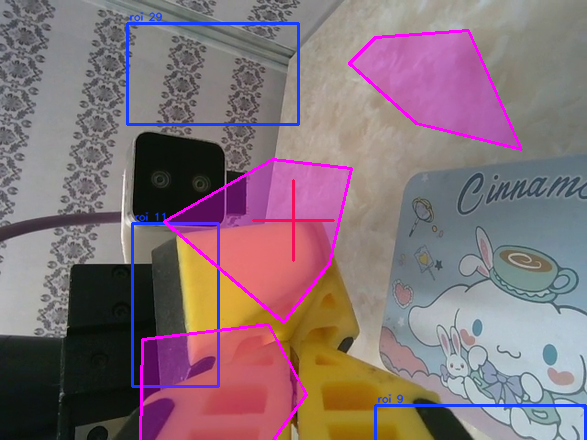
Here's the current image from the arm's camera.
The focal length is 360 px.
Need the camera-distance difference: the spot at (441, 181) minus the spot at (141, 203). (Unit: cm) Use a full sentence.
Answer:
The depth of the spot at (441, 181) exceeds that of the spot at (141, 203) by 6.1 cm.
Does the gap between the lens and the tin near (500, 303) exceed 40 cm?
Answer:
no
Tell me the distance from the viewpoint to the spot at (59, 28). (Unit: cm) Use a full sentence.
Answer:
The spot at (59, 28) sits 64.5 cm from the camera.
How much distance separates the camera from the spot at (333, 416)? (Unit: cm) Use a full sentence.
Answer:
The distance from the camera to the spot at (333, 416) is 5.9 cm.
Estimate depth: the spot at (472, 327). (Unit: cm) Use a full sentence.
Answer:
The spot at (472, 327) lies at roughly 18.0 cm from the camera.
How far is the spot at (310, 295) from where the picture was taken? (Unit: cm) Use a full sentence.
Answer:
The depth of the spot at (310, 295) is 8.6 cm.
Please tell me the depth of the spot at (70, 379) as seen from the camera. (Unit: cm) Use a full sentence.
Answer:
The distance between the camera and the spot at (70, 379) comes out to 11.5 cm.
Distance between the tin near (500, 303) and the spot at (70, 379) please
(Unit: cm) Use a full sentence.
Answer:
Measured point to point, the tin near (500, 303) and the spot at (70, 379) are 17.8 cm apart.
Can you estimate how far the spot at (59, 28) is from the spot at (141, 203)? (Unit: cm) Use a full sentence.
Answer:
From the spot at (141, 203) to the spot at (59, 28) it is 70.1 cm.
